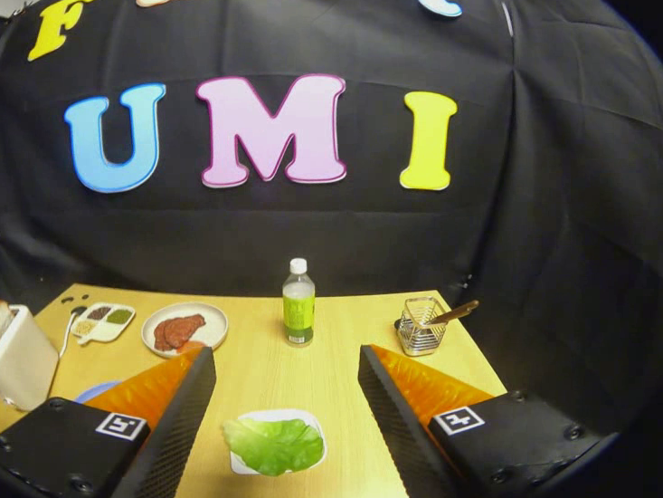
[request] how far away is the white tray at (317, 447) from the camera in this shot
In cm, please.
[reply] 32.6
[request] Find the table. Give the pixel, then the depth in cm.
[reply] (262, 359), 55.3 cm
[request] If I'm looking through this camera, how far away is the leafy greens, in cm?
[reply] 32.5
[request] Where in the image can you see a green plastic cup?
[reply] no green plastic cup in view
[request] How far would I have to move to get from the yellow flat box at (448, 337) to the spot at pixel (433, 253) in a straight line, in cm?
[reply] not in view
